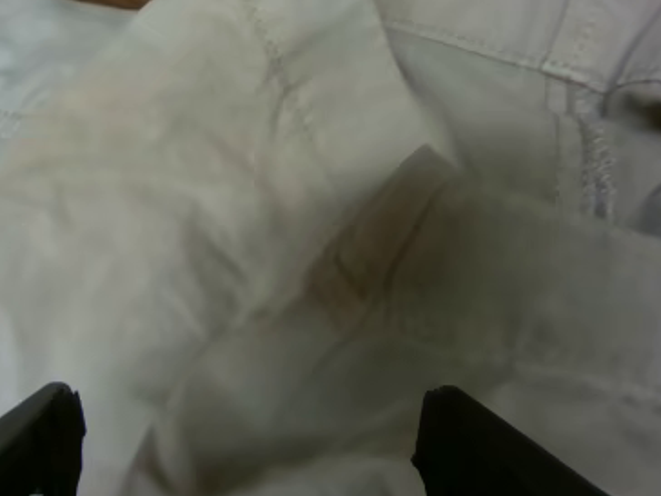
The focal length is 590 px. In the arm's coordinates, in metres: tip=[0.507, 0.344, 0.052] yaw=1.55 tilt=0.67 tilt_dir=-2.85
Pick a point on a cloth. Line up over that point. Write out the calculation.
Cloth: at (26, 188)
Going straight down, the gripper lands at: (297, 385)
Error right in the picture ≈ -0.081 m
Error up in the picture ≈ 0.053 m
Picture right, in the arm's axes = (cos(yaw), sin(yaw)) = (cos(1.55), sin(1.55)) = (0.021, 1.000)
Picture up, in the arm's axes = (-sin(yaw), cos(yaw)) = (-1.000, 0.021)
Move = error right · picture right + error up · picture up = -0.081 · (0.021, 1.000) + 0.053 · (-1.000, 0.021) = (-0.055, -0.080) m
Goal = tip + move = (0.507, 0.344) + (-0.055, -0.080) = (0.452, 0.264) m
Length of the move = √((-0.055)² + (-0.080)²) = 0.097 m
Lined up to begin with (within 0.02 m)? 0.097 ≥ 0.02, so no
